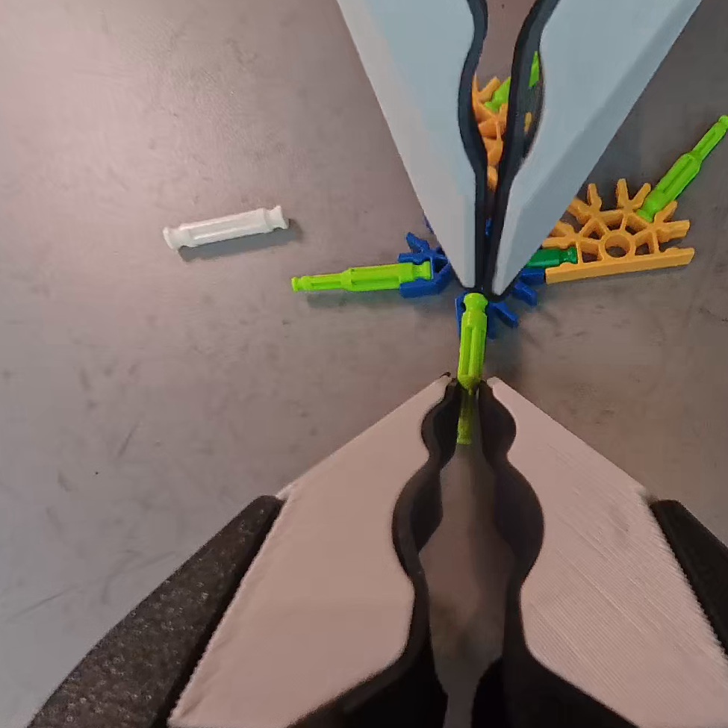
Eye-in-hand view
How far would I have to move to get from the point at <465, 638> to the point at <187, 410> in a straight line (centimetres)? Just the number.
9.4
What's the length of the vector from the point at <364, 278> to the point at <308, 661> (centimetres)? Just the number.
11.1
Is the distance from the camera to the point at <308, 661> smaller than the distance from the camera to the point at <472, 211>?
yep
Need the farther of the point at <364, 278> and the point at <465, 638> from the camera.
point at <364, 278>
Estimate the camera's range to the point at <512, 198>. [centimetres] Just the number.
11.8
how far away is the point at <253, 154> from the camera in this shot
[centimetres] Just the number.
19.2
Compute the depth of the point at <187, 410> in camera coordinates. [centimetres] Just the number.
17.2
